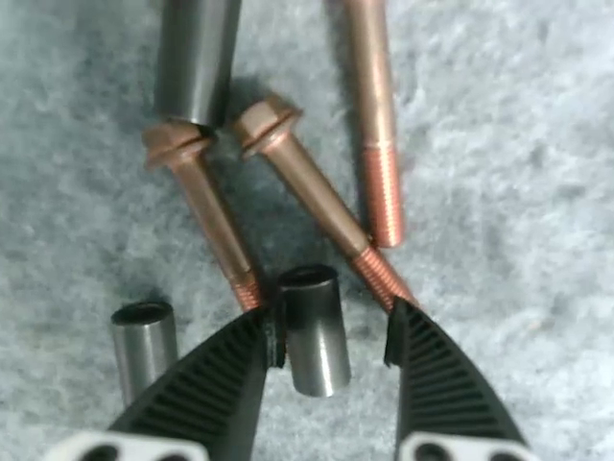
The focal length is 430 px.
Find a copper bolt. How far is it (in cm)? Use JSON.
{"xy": [176, 144], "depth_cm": 11.0}
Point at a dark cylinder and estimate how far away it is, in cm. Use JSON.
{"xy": [317, 340], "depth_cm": 11.3}
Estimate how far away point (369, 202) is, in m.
0.12
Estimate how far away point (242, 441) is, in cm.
9.2
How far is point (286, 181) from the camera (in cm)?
11.3
